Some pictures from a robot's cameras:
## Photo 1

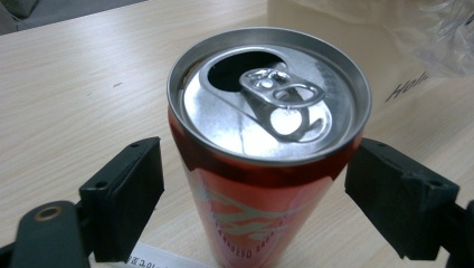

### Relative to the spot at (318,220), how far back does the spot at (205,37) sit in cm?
~16.2 centimeters.

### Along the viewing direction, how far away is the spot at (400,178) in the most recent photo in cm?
~7.0 centimeters.

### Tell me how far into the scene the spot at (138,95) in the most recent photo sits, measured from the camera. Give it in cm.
~27.7 centimeters.

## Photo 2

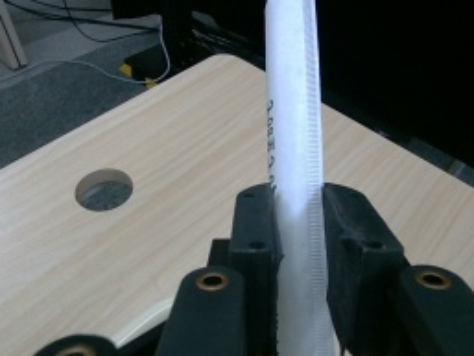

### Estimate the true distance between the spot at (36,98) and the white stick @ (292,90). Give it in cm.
~153.3 centimeters.

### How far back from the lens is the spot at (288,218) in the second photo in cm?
~10.0 centimeters.

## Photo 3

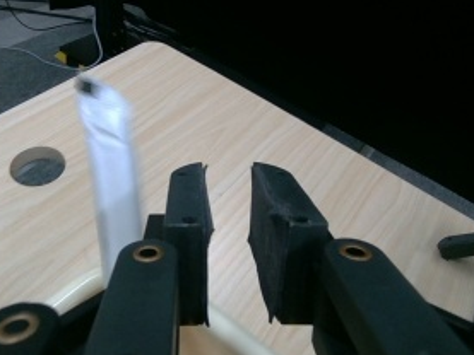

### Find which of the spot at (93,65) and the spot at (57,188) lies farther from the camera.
The spot at (93,65).

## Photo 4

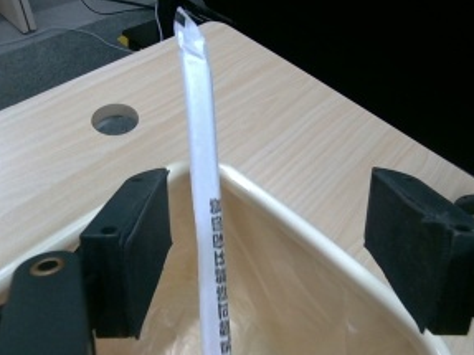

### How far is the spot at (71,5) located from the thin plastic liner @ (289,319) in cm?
~186.3 centimeters.

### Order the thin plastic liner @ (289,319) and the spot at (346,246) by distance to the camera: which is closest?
The thin plastic liner @ (289,319).

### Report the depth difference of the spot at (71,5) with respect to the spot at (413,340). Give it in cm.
~150.6 centimeters.

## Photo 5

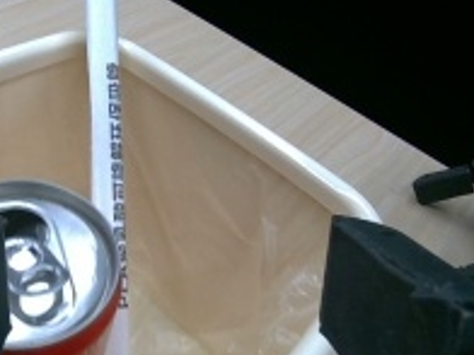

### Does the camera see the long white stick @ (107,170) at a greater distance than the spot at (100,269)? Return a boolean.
True

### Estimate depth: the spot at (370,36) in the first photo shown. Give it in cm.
~16.3 centimeters.

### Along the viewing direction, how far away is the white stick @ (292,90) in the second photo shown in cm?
~11.5 centimeters.

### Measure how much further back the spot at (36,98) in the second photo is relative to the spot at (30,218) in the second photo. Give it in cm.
~110.7 centimeters.

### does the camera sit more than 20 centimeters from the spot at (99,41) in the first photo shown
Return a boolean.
True

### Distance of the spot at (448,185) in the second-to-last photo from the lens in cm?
~40.1 centimeters.

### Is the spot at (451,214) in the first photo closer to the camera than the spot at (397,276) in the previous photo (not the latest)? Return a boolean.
True

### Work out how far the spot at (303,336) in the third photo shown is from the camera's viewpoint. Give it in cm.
~28.5 centimeters.

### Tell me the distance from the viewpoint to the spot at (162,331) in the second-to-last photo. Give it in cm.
~26.3 centimeters.

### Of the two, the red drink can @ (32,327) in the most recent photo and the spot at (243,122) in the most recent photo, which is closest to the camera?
The red drink can @ (32,327) in the most recent photo.

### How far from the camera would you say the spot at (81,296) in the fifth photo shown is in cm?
~13.0 centimeters.

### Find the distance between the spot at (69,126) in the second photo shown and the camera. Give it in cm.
~137.0 centimeters.

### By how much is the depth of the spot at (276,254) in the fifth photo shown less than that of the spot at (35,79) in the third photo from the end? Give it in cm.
110.6 centimeters.

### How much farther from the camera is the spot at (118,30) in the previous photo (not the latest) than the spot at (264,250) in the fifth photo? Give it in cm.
135.5 centimeters.

